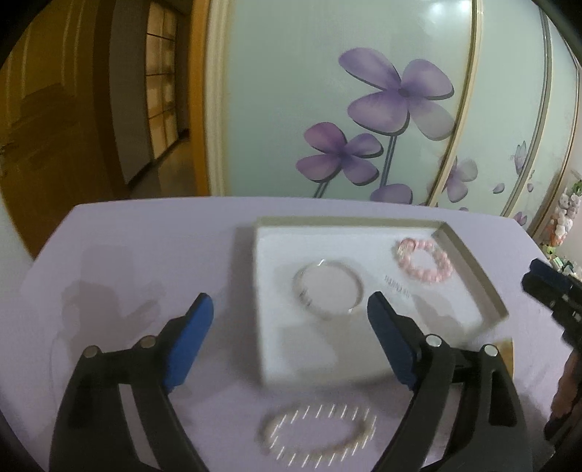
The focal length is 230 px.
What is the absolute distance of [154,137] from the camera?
2.06m

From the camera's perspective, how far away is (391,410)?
0.422ft

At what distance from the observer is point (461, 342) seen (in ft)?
0.57

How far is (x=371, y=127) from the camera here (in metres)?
0.59

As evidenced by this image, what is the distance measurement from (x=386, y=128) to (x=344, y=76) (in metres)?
0.21

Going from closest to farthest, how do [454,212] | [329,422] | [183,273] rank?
[329,422] < [183,273] < [454,212]

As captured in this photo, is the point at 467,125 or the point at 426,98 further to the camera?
the point at 467,125

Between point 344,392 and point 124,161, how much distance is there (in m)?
2.14

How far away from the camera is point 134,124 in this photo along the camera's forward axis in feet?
5.04

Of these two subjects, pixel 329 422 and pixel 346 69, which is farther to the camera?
pixel 346 69

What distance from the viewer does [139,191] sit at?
5.789 feet

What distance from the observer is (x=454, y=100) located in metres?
0.51

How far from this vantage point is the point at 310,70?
1.544 feet

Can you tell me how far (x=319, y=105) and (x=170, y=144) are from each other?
278.7 centimetres

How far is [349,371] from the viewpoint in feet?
0.52

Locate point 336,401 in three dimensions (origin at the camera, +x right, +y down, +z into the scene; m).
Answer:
(0.035, 0.129, 0.138)

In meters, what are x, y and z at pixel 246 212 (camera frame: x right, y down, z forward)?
(-0.063, -0.033, 0.311)

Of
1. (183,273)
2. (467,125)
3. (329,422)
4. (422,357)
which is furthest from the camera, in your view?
(467,125)

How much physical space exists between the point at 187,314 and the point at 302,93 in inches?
23.70

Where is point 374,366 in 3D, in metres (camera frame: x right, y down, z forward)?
(0.072, 0.112, 0.161)

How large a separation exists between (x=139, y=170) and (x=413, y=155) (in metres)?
2.29

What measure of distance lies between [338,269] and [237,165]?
513 millimetres

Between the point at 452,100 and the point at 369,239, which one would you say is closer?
the point at 369,239
